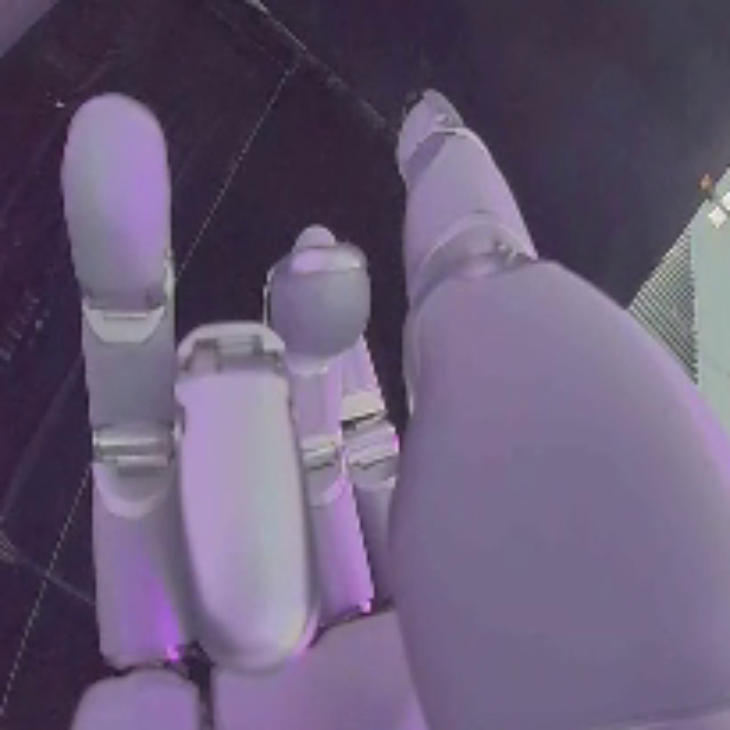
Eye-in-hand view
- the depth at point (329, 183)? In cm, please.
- It's 88.5cm away.
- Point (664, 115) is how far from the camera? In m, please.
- About 0.834m.
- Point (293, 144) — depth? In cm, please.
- Somewhere near 86.0cm.
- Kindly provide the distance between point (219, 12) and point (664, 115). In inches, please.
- Close to 37.0in.
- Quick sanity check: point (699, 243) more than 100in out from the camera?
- No
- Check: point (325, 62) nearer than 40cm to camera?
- No
